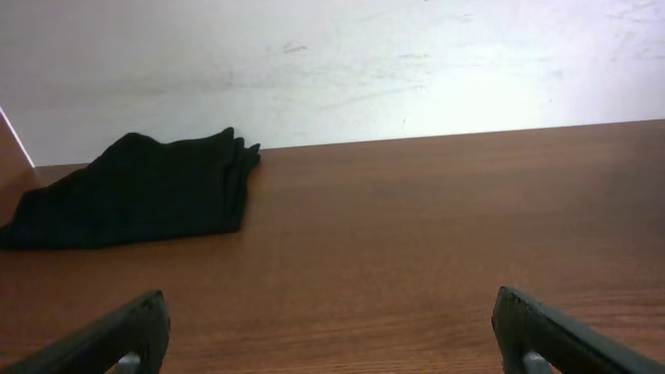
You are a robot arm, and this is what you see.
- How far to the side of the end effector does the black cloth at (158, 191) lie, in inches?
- About 9.7 in to the left.
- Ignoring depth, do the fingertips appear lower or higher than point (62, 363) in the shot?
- In the shot, the fingertips appear higher than point (62, 363).
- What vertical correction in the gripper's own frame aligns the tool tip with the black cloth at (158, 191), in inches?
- Move 5.5 in down.
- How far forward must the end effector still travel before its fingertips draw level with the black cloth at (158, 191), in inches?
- 13.7 in in the pointing direction.
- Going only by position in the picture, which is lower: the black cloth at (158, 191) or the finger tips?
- In the picture, the finger tips appear lower than the black cloth at (158, 191).
